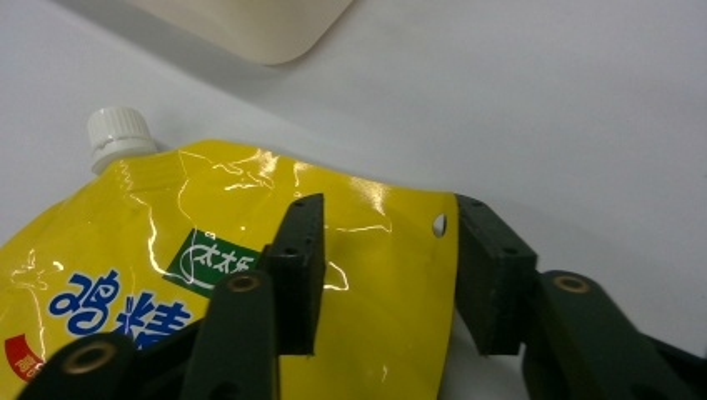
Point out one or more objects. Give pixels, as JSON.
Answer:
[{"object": "yellow film", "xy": [207, 250]}]

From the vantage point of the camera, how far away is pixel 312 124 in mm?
142

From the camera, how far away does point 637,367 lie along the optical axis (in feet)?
0.161

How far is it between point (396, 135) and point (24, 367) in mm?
132

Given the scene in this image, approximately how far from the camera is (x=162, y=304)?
0.327ft

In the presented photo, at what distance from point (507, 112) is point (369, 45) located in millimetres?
64

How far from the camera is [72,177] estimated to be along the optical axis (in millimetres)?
145

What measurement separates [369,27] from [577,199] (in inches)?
4.29

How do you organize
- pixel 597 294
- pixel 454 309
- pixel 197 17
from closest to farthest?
pixel 597 294 < pixel 454 309 < pixel 197 17

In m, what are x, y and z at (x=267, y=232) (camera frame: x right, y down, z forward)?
(-0.022, 0.009, 0.094)

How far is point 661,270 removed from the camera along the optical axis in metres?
0.106

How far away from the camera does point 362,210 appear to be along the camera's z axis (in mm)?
95

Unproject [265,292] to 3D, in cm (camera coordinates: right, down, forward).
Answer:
(-1.5, 1.6, 6.4)

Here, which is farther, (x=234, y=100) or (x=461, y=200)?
(x=234, y=100)

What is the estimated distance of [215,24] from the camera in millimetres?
138

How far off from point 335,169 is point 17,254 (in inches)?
4.20

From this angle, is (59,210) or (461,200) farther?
(59,210)

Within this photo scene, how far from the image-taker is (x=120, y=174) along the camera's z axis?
0.388 ft
